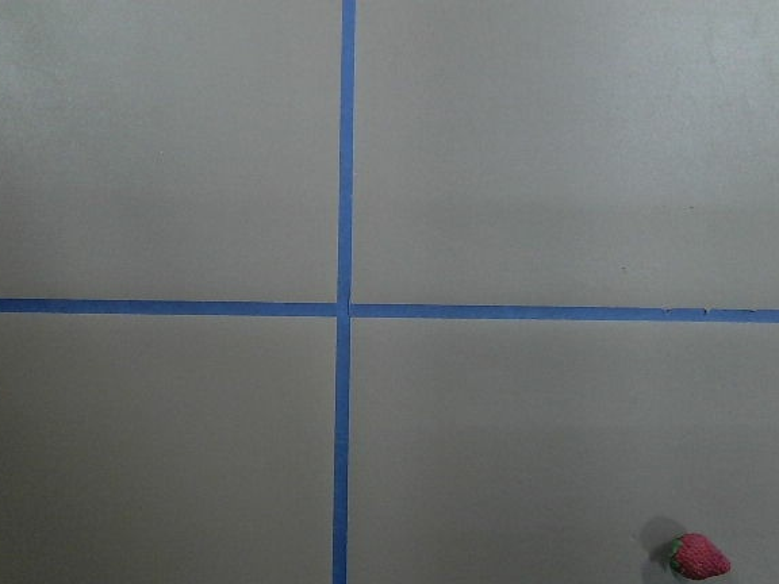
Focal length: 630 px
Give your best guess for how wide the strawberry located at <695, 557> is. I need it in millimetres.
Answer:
Roughly 34 millimetres.
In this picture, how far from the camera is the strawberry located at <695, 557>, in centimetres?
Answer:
Roughly 41.5 centimetres.
